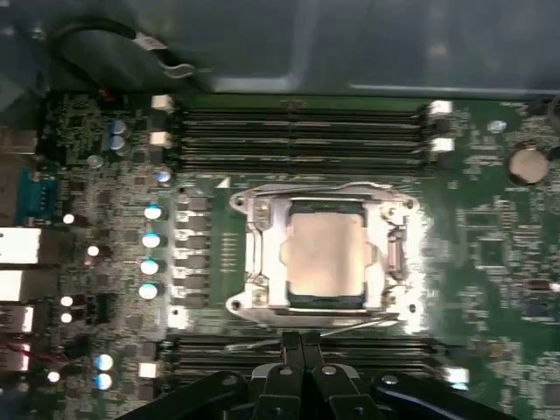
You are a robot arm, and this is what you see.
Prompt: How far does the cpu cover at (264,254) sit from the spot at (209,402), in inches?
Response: A string stretched from the spot at (209,402) to the cpu cover at (264,254) would measure 4in.

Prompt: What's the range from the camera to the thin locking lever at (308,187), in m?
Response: The distance between the lens and the thin locking lever at (308,187) is 0.19m.

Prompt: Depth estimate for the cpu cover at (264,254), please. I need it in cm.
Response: The cpu cover at (264,254) has a depth from the camera of 18cm.

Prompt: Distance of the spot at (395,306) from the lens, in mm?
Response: The depth of the spot at (395,306) is 181mm.

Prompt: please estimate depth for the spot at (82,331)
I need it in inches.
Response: The spot at (82,331) sits 7in from the camera.

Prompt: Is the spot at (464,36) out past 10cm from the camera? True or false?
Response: True.

